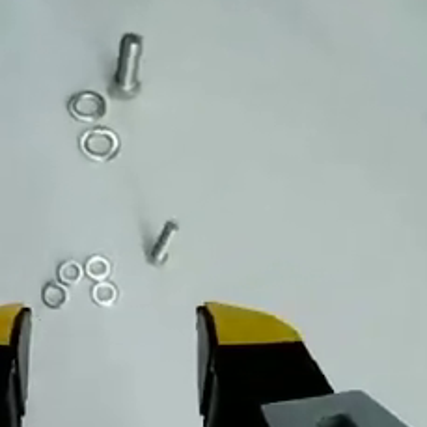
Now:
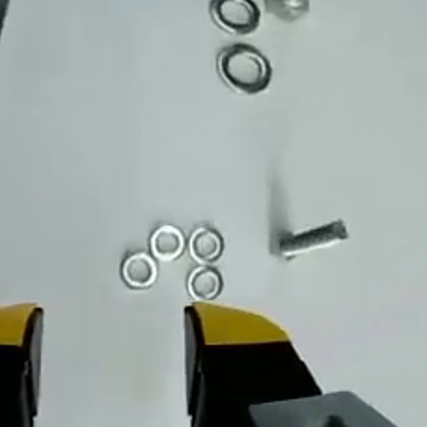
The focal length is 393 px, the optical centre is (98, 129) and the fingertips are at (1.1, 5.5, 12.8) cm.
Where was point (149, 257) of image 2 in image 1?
[61, 284]
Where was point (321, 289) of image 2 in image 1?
[197, 279]
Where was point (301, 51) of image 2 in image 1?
[141, 119]
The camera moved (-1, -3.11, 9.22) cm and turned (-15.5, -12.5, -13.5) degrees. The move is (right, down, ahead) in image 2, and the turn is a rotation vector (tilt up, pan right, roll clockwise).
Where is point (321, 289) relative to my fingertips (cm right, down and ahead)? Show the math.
In image 1: (197, 279)
Lens distortion: too large to triangulate
Depth by eye ~ 18.0 cm
Right of the camera ~ 12.4 cm
Down from the camera ~ 8.9 cm
Offset = (right, down, depth) - fingertips = (12.4, 8.9, 18.0) - (1.1, 5.5, 12.8) = (11.3, 3.4, 5.2) cm
If I closed now, would that point be between the fingertips? no
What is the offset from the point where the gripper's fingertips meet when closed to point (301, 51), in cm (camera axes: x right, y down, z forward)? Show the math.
In image 1: (141, 119)
Lens distortion: too large to triangulate
Depth by eye ~ 23.6 cm
Right of the camera ~ 13.7 cm
Down from the camera ~ -5.3 cm
Offset = (right, down, depth) - fingertips = (13.7, -5.3, 23.6) - (1.1, 5.5, 12.8) = (12.6, -10.8, 10.8) cm
If I closed now, would that point be between the fingertips? no
